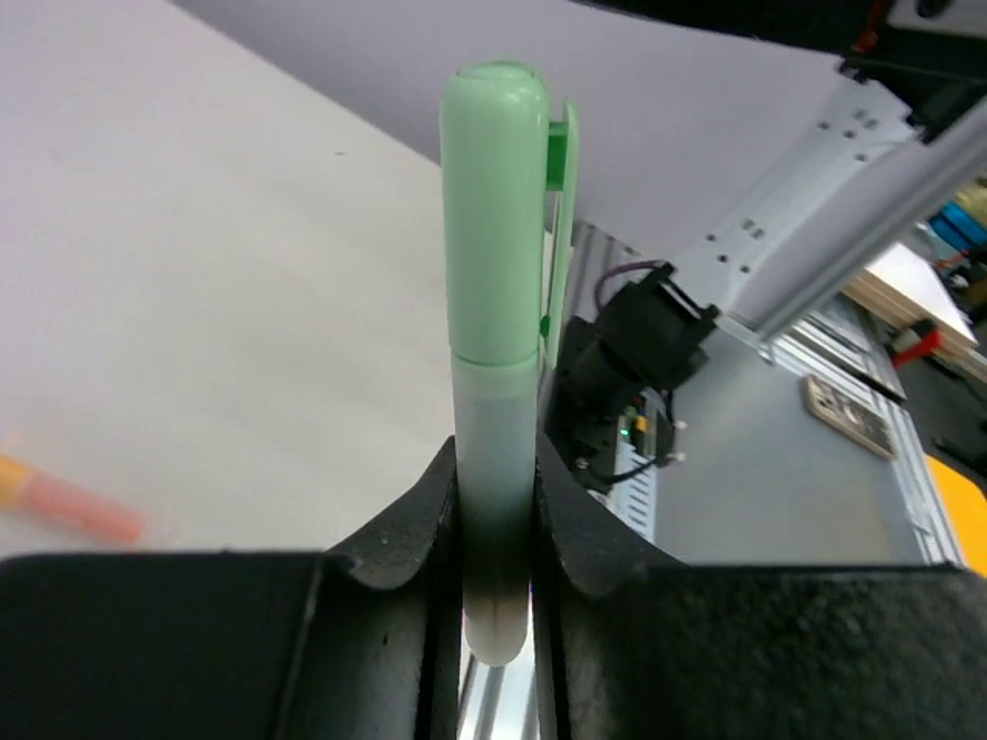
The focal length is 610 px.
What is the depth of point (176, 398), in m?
0.381
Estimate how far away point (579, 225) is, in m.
0.773
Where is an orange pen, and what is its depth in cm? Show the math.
Location: (36, 494)
Opposite edges: (60, 525), (76, 485)
Apparent size = sqrt((76 - 60)^2 + (525 - 485)^2) = 43 px
Physical size ≈ 2.1 cm
Distance from the camera = focal length * physical size / apparent size = 610 * 2.1 / 43 = 29.8 cm
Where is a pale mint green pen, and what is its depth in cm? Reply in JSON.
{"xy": [509, 154], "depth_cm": 7.5}
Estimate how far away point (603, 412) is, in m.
0.534
